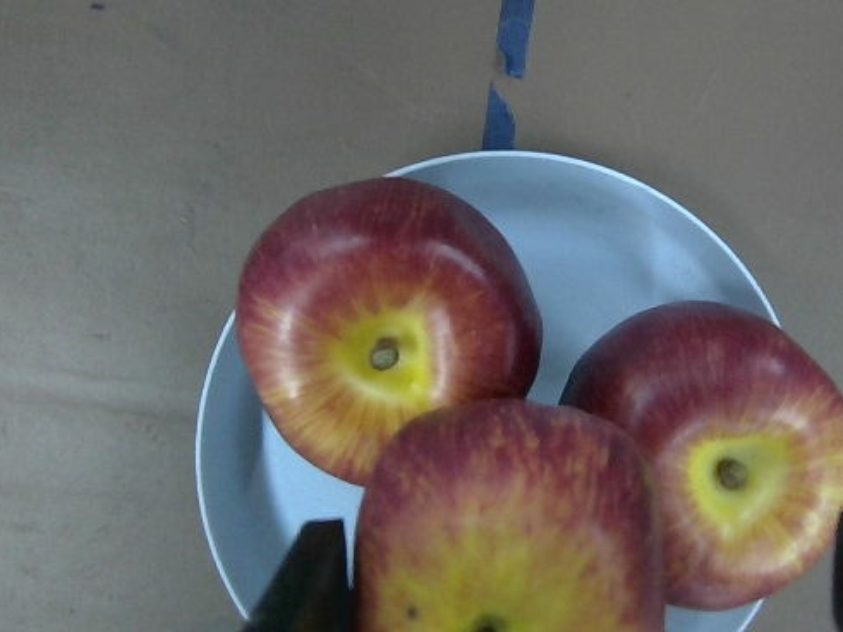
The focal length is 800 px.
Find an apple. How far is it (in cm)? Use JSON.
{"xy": [388, 308], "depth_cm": 18.2}
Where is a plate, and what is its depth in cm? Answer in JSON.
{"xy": [605, 246], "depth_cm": 24.6}
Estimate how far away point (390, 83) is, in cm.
24.8
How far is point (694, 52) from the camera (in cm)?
25.0
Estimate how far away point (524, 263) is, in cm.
24.7
